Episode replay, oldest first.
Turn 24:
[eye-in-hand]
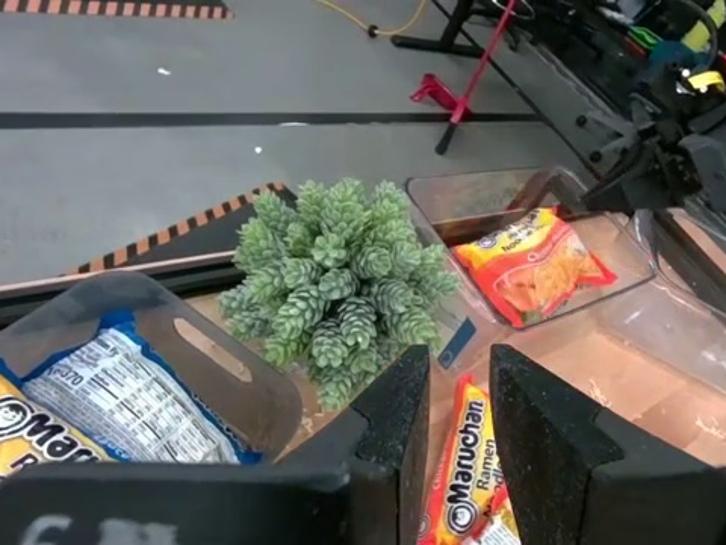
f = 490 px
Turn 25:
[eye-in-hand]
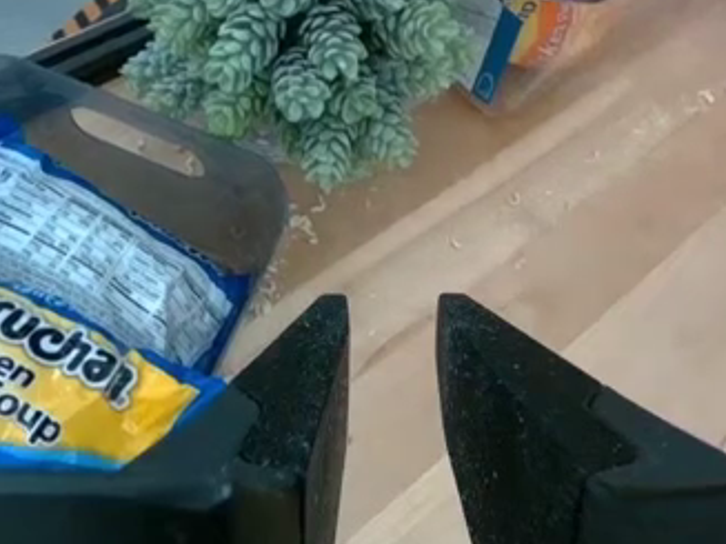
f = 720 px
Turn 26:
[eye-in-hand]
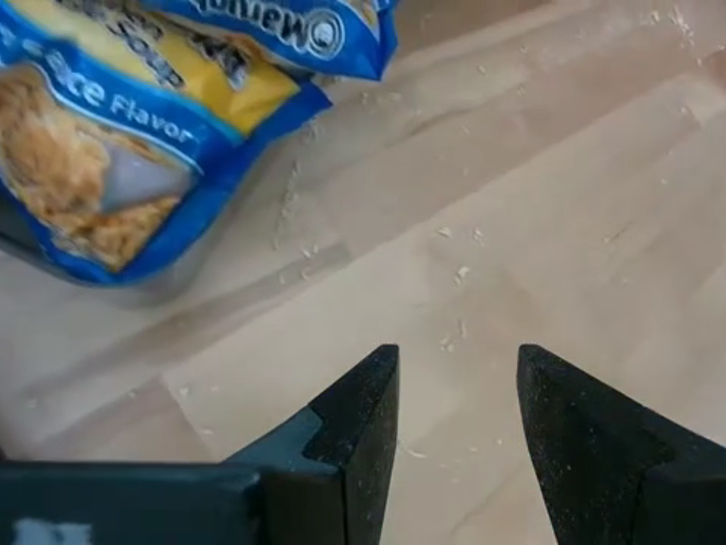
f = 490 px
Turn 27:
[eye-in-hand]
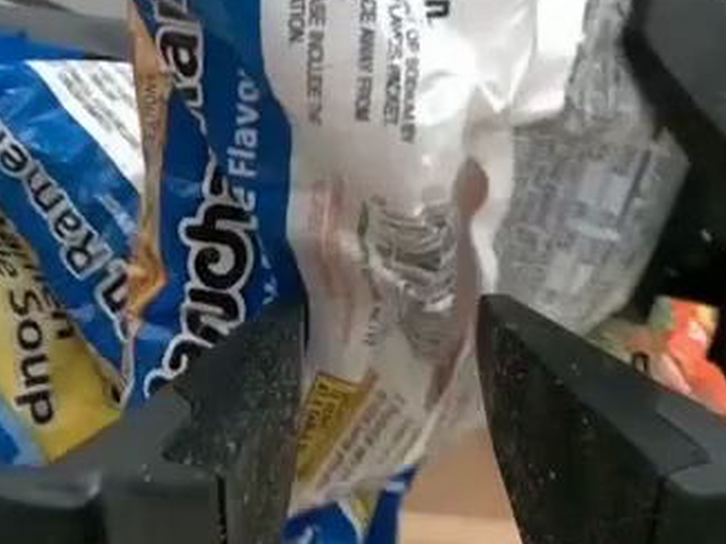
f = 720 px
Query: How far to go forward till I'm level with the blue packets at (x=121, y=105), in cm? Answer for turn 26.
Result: 8.5 centimetres
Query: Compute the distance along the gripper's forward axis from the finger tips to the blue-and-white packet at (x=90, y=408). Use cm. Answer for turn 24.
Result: 11.5 centimetres
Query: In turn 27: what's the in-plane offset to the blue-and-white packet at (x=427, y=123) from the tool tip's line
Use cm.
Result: right by 0.3 centimetres, up by 3.3 centimetres
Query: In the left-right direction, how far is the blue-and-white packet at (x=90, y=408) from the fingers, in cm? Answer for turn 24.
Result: left by 17.6 centimetres
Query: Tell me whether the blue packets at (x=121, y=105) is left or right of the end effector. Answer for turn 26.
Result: left
